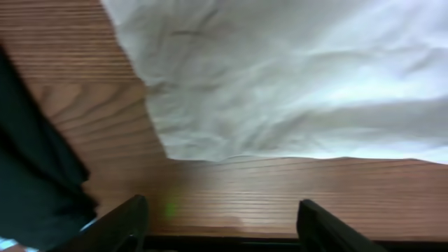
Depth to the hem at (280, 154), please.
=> About 0.20 m.
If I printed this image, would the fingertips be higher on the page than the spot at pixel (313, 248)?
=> Yes.
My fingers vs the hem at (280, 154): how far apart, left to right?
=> Right 0.05 m.
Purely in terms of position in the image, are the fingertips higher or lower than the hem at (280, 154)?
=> Lower.
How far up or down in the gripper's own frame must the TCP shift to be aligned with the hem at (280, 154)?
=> Down 0.04 m.
